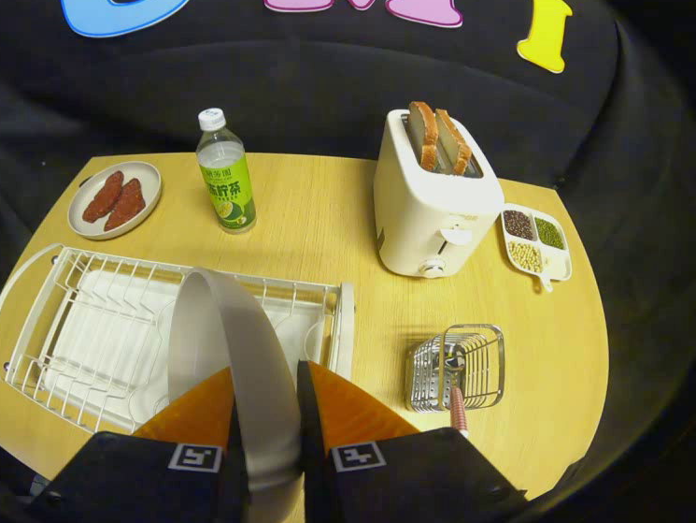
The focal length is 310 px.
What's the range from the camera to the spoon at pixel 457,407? ~22.4 cm
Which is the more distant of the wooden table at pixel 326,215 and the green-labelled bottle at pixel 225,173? the wooden table
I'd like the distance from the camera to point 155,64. ~36.1 cm
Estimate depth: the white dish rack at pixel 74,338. ~28.7 cm
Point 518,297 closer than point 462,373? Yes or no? no
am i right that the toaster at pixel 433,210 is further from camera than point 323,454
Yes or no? yes
